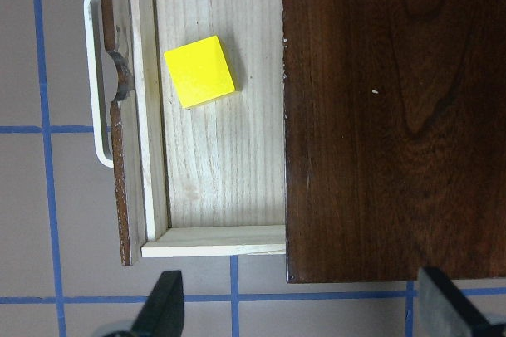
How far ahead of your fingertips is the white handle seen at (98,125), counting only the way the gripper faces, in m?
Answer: 0.323m
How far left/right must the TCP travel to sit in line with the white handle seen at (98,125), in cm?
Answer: left 22.6cm
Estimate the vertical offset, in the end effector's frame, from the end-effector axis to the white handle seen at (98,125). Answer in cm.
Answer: up 3.8cm
